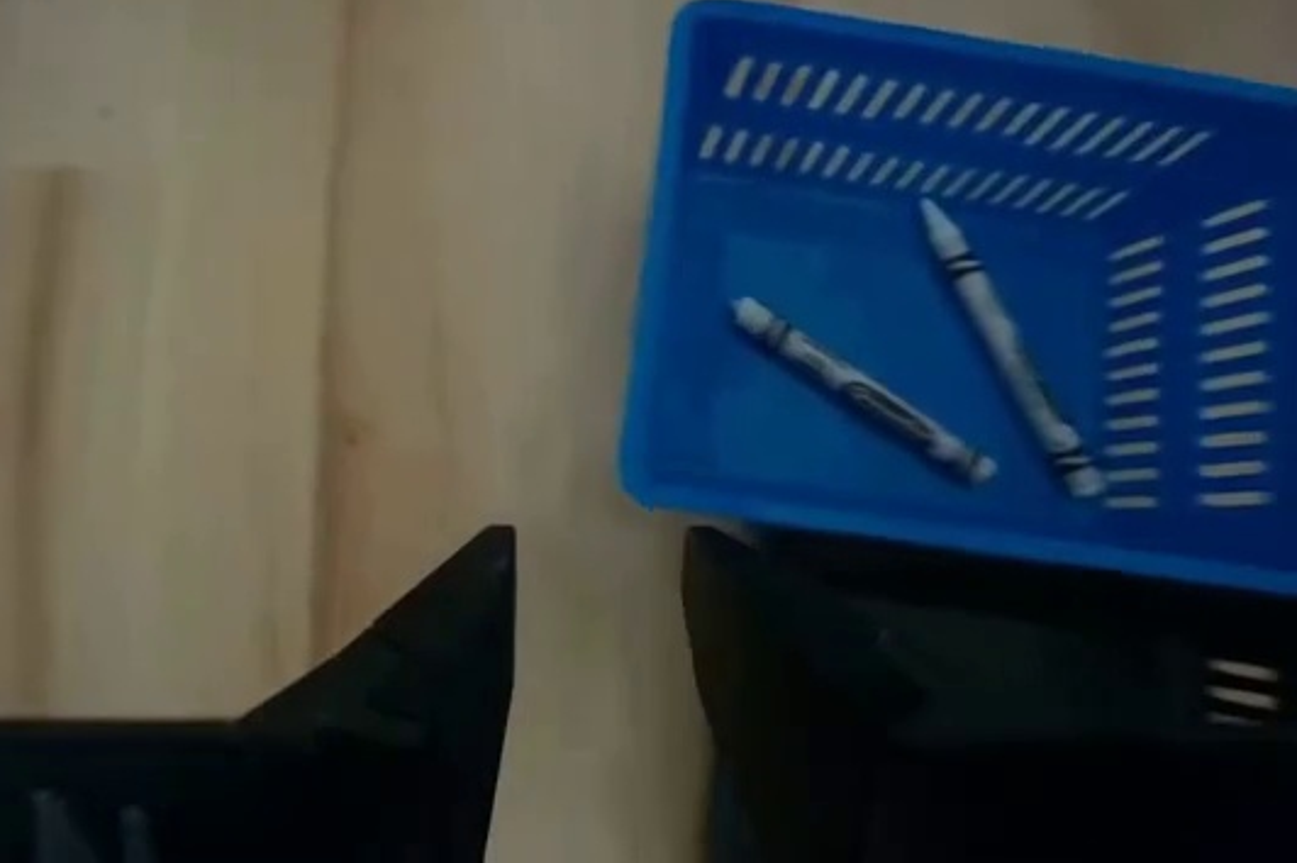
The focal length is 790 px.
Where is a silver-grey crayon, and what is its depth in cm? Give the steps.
Location: (869, 398)
Edge pixels: (731, 304), (988, 477)
Apparent size = √((988 − 731)² + (477 − 304)²) = 310 px
Actual size ≈ 8.3 cm
Depth = focal length × actual size / apparent size = 790 × 8.3 / 310 = 21.2 cm
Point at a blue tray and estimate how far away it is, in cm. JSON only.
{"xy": [1117, 171], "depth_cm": 20.4}
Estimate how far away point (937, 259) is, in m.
0.225
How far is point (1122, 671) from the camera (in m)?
0.212
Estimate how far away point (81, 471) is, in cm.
20.8
